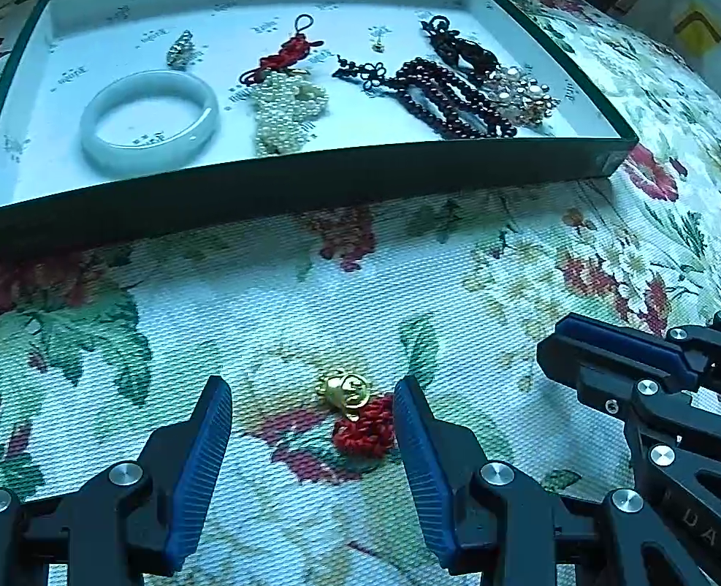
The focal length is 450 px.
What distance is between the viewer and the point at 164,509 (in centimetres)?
6.7

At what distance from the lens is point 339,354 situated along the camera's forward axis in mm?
157

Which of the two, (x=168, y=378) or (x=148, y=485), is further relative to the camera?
(x=168, y=378)

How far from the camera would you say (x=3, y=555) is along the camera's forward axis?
0.045 metres

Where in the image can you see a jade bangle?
[149, 120]

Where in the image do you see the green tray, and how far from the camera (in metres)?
(291,185), 0.164 metres

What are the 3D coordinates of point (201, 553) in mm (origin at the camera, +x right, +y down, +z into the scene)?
(-46, 81, 115)

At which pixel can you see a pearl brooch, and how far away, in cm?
(521,94), 23.9 cm

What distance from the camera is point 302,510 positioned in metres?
0.129

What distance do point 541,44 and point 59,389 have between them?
33.7 centimetres

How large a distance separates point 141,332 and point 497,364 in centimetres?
13.2

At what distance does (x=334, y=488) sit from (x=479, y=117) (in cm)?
20.8

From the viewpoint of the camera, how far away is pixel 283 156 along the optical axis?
147 mm

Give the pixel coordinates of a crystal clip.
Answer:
(182,47)

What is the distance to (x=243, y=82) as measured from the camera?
207 millimetres

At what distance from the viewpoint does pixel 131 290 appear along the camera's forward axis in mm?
151

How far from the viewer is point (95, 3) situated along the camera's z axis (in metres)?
0.220

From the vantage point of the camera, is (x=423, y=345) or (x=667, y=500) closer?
(x=667, y=500)

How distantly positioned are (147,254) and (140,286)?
14 mm

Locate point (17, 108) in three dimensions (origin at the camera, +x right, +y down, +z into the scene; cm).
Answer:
(-17.0, -9.3, 16.3)

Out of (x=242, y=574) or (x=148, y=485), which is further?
(x=242, y=574)

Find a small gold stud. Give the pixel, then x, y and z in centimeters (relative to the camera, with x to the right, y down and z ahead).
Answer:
(375,40), at (1.3, -16.4, 26.1)

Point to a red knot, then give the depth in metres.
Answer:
(364, 435), 0.136 metres
